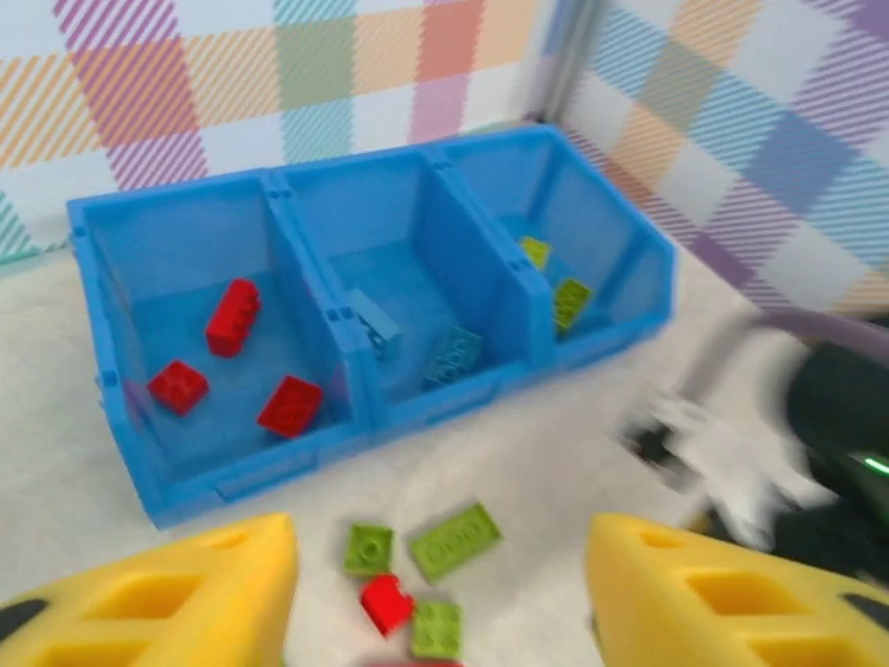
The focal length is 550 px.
Question: how much further forward from the jaw tips to the red brick located at (388, 603)
Round it. Spell it out.
Answer: Seventeen centimetres.

Question: Where do I need to move, side to side and up and down, to be pointing at the red brick located at (388, 603)? Round it. Spell it out.
Answer: Left: three centimetres, down: twenty-three centimetres.

